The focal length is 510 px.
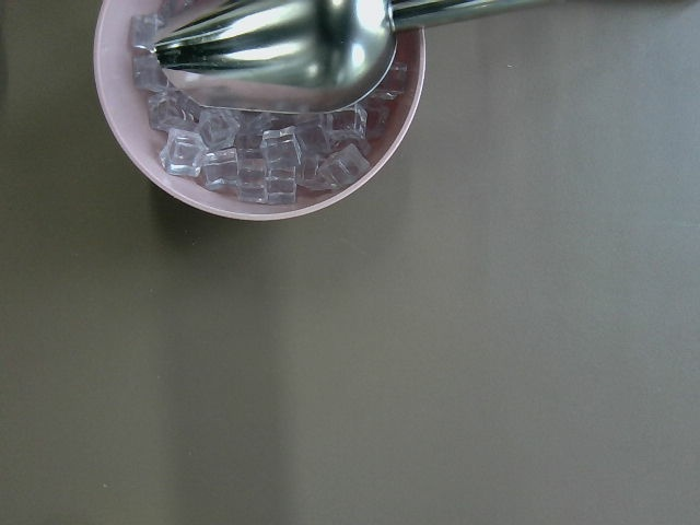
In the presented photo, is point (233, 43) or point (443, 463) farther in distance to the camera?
point (443, 463)

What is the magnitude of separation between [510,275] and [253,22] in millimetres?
263

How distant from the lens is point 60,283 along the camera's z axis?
0.401 meters

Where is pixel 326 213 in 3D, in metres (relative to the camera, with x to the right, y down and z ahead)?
(-0.020, -0.038, 0.404)

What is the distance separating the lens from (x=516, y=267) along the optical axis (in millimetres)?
406

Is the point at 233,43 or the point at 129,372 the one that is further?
the point at 129,372

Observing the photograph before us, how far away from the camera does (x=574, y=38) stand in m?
0.406

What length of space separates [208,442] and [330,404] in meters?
0.102

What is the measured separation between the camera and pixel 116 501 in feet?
1.319

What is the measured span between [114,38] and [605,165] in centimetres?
37.0

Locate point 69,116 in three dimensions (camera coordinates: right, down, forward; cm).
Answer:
(-22.4, -11.5, 40.1)

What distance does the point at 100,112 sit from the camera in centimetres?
40.2

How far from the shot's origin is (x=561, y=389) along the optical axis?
1.332ft

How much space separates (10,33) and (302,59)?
269 millimetres

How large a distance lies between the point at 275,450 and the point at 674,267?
35.3 cm

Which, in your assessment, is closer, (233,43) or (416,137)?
(233,43)

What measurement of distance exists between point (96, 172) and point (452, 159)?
11.15 inches

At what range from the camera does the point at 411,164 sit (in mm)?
405

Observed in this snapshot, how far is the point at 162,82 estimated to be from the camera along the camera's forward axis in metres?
0.340

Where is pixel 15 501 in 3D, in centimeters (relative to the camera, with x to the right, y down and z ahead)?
(-26.8, 19.2, 40.1)

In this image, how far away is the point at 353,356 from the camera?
0.404 meters
